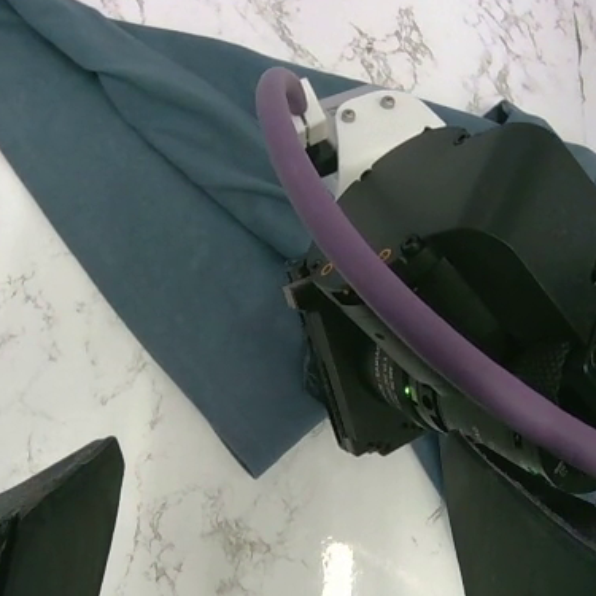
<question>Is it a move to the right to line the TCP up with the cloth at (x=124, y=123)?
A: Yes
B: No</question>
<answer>B: No</answer>
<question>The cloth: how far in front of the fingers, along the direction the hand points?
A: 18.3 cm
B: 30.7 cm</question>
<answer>B: 30.7 cm</answer>
